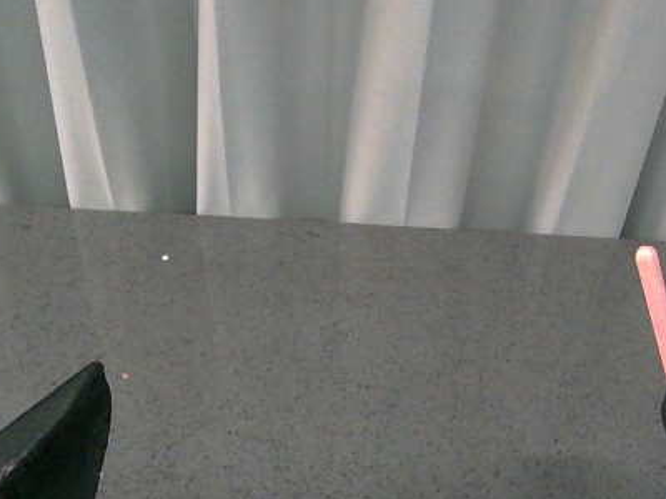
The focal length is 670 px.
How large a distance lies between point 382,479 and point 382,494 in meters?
0.011

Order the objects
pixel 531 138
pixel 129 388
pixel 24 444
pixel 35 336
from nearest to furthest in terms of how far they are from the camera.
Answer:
pixel 24 444 < pixel 129 388 < pixel 35 336 < pixel 531 138

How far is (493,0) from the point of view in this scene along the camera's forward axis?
21.91 inches

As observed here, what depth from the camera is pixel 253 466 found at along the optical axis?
0.417 metres

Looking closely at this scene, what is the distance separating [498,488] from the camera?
413 millimetres

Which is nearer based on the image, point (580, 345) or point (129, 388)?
point (129, 388)

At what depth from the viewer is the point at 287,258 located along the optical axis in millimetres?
625

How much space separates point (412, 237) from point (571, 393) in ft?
0.774

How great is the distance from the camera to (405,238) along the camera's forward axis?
2.179 feet

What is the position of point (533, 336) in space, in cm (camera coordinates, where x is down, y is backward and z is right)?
(7.1, -54.1, 16.3)

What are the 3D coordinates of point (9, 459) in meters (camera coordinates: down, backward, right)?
(0.024, -0.074, -0.037)

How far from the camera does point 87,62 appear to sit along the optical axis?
0.574 metres

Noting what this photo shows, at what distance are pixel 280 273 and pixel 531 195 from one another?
27.2cm

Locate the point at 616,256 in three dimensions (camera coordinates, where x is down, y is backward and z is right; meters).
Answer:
(0.007, -0.653, 0.278)

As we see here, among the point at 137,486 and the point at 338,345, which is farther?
the point at 338,345

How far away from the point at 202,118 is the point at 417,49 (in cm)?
20.5

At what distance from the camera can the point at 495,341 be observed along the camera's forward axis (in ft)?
1.748

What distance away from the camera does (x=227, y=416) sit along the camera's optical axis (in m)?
0.451

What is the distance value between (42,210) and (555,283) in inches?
20.24

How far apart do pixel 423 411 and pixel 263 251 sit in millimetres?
238

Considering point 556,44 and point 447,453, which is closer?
point 447,453

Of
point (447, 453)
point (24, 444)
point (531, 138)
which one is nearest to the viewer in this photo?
point (24, 444)

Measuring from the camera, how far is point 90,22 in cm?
56.1
